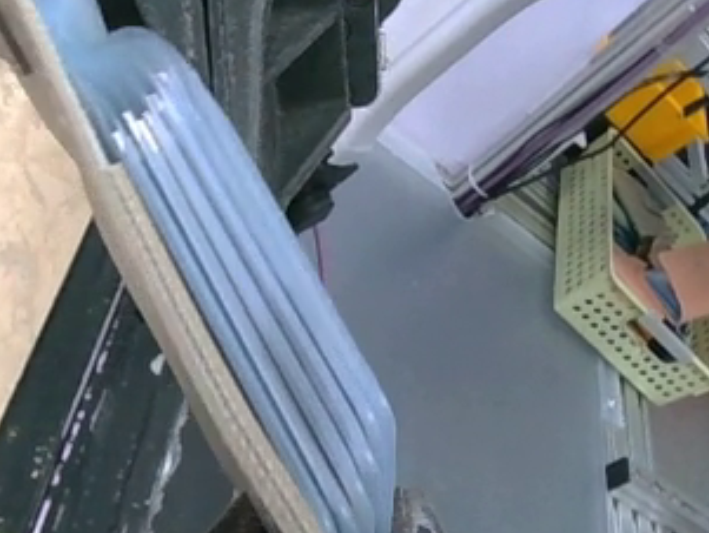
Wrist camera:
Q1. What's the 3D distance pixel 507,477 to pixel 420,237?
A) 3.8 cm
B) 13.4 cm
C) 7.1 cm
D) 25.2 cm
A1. D

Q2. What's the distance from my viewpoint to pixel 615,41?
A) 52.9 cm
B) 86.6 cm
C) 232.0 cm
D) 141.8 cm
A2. B

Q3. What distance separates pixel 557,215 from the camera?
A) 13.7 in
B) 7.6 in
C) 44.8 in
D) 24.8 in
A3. C

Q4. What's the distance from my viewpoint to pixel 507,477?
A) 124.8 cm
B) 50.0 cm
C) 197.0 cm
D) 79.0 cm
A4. D

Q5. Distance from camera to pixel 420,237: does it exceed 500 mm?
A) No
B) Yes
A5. B

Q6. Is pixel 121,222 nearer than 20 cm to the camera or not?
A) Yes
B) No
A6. A

